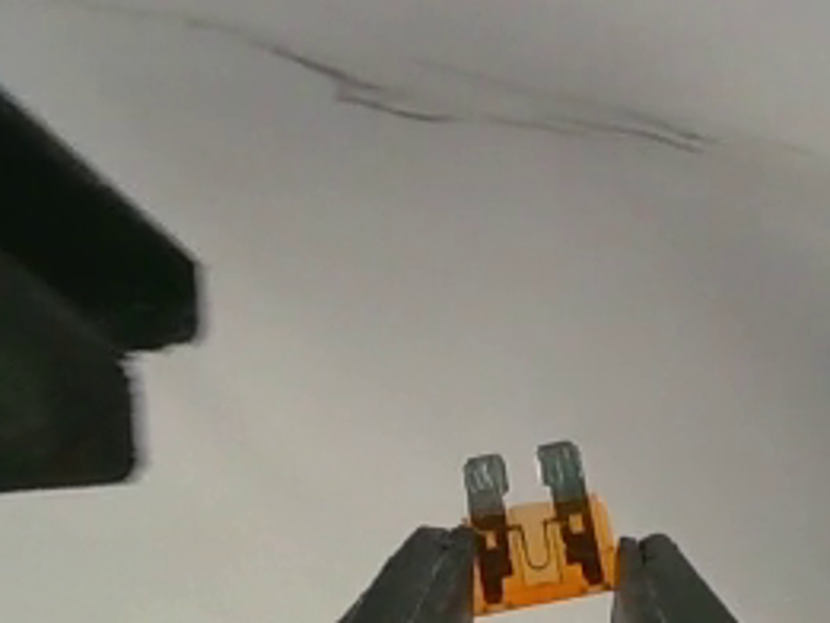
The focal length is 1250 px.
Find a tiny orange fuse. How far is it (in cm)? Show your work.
Location: (545, 551)
Endpoints: (477, 536), (606, 513)
Size in the image = sqrt((606 - 477)^2 + (536 - 513)^2) = 131 px
Real size ≈ 1.5 cm
Depth = focal length * real size / size in the image = 1250 * 1.5 / 131 = 14.3 cm
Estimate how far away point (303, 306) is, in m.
0.298
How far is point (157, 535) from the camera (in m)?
0.285
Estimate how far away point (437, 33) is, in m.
0.317
